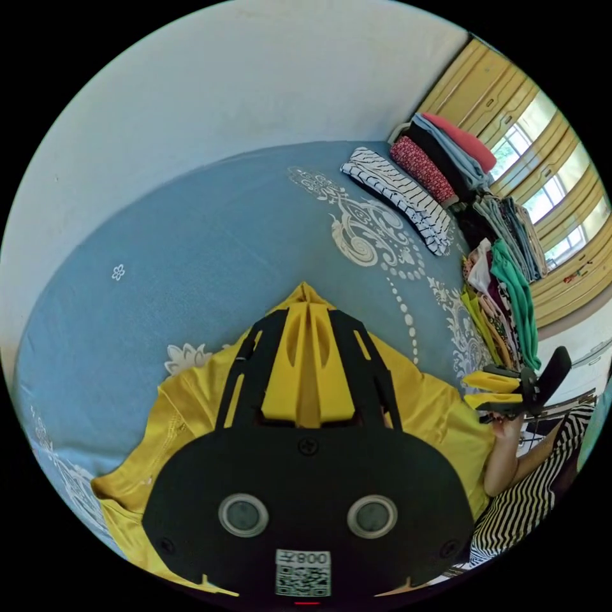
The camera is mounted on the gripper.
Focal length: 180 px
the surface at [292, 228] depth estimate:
33.4 cm
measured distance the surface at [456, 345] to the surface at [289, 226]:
51.8 cm
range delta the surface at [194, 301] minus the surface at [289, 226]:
-10.1 cm
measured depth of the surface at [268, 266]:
29.0 cm
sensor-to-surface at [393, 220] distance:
47.6 cm
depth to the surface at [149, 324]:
19.9 cm
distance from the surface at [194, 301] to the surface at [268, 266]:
13.2 cm
